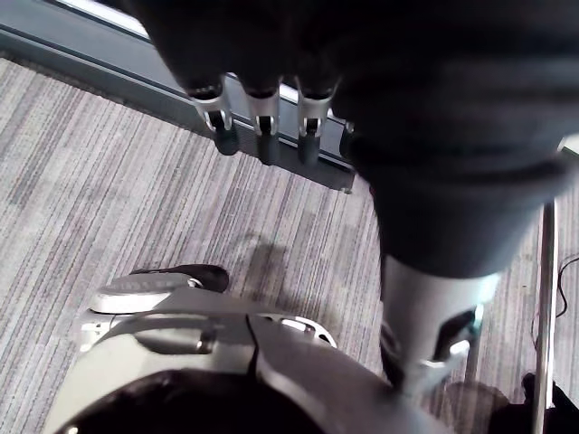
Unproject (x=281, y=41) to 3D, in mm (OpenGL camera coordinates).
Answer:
(-4, 48, -72)

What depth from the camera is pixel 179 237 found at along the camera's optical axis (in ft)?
1.729

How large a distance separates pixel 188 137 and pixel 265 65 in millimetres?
537

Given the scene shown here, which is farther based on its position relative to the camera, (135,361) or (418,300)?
(135,361)

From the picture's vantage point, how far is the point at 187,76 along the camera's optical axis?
3.88 inches

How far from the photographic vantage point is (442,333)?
0.269ft

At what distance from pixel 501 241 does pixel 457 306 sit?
2.2 centimetres

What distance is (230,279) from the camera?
1.755ft

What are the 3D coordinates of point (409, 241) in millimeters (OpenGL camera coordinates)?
(30, -5, -72)

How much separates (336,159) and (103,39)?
41.7cm

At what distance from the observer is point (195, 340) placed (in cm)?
14.8

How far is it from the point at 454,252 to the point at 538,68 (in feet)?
0.132

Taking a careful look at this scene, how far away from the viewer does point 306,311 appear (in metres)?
0.558

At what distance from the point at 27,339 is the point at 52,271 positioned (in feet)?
0.372

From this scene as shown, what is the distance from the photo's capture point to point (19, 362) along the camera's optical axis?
43.8 cm

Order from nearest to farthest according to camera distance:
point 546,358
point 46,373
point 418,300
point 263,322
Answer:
point 418,300 < point 263,322 < point 46,373 < point 546,358

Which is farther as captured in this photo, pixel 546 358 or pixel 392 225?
pixel 546 358

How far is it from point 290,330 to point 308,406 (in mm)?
51

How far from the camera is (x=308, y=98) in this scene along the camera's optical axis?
5.56 inches

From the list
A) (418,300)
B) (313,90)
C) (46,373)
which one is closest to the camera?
(418,300)

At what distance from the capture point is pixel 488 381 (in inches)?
24.99

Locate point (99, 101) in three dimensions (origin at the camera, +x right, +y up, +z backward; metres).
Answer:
(-0.383, 0.239, -0.534)
